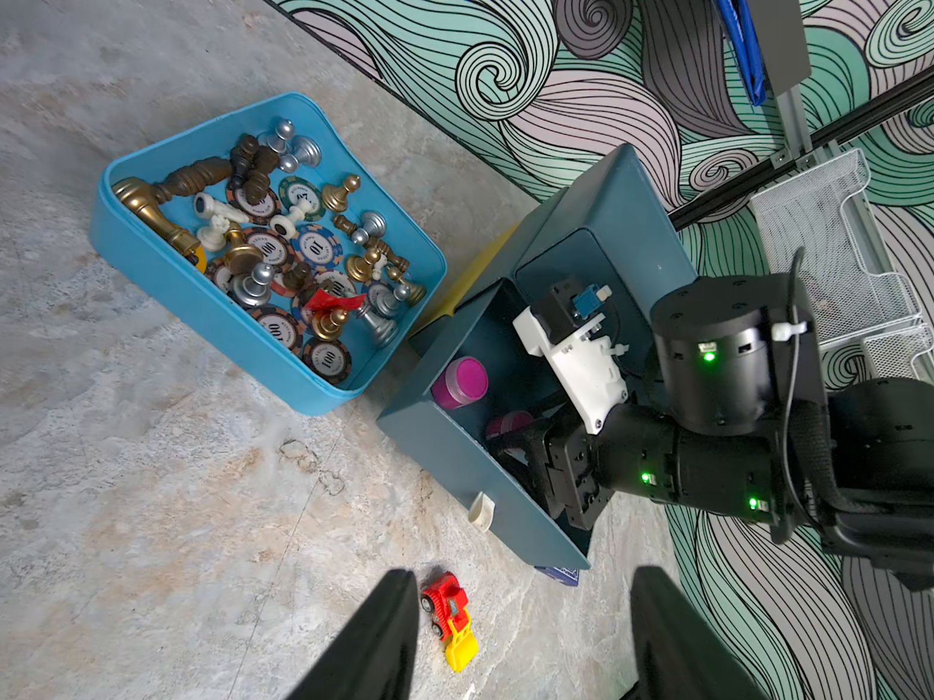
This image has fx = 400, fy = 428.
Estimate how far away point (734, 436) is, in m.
0.219
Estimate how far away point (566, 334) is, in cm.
26.0
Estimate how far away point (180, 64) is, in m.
0.321
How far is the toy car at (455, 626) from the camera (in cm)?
35.3
